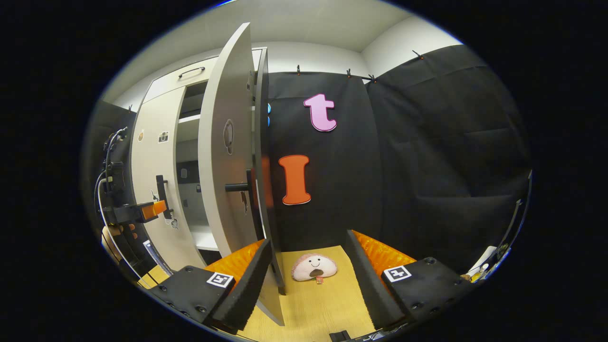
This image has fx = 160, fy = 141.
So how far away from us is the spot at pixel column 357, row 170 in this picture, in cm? 39.6
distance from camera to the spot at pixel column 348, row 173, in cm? 39.7
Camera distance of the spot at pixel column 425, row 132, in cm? 25.3
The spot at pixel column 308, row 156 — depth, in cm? 38.3
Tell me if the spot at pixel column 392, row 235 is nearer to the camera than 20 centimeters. no
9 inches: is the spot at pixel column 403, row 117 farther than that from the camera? yes
